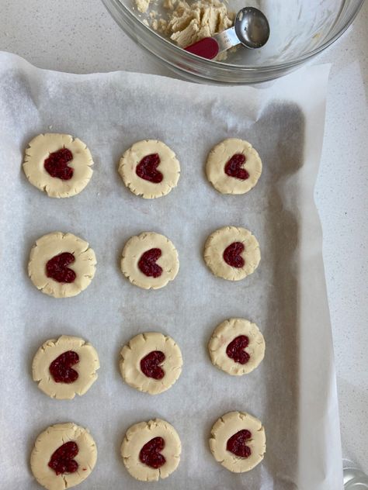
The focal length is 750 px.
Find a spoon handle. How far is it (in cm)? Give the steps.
Location: (214, 44)
Edge pixels: (189, 52), (237, 36)
Size in the image = sqrt((237 - 189)^2 + (52 - 36)^2) = 51 px
Real size ≈ 4.2 cm
Distance = focal length * real size / size in the image = 750 * 4.2 / 51 = 61.8 cm
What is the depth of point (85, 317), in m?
0.62
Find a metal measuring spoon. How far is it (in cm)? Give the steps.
Location: (235, 35)
Edge pixels: (189, 52), (268, 21)
Size in the image = sqrt((268 - 189)^2 + (52 - 21)^2) = 85 px
Real size ≈ 7.1 cm
Distance = focal length * real size / size in the image = 750 * 7.1 / 85 = 62.6 cm
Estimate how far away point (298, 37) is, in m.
0.65
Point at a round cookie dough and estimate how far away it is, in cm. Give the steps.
Location: (49, 151)
Edge pixels: (26, 149), (89, 180)
Size in the image = sqrt((89 - 26)^2 + (180 - 149)^2) = 70 px
Real size ≈ 5.8 cm
Distance = focal length * real size / size in the image = 750 * 5.8 / 70 = 62.1 cm
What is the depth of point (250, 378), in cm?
64.0
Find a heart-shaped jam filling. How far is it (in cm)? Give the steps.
Location: (64, 458)
Edge pixels: (56, 473), (74, 442)
Size in the image = sqrt((74 - 56)^2 + (473 - 442)^2) = 36 px
Real size ≈ 2.9 cm
Distance = focal length * real size / size in the image = 750 * 2.9 / 36 = 60.4 cm
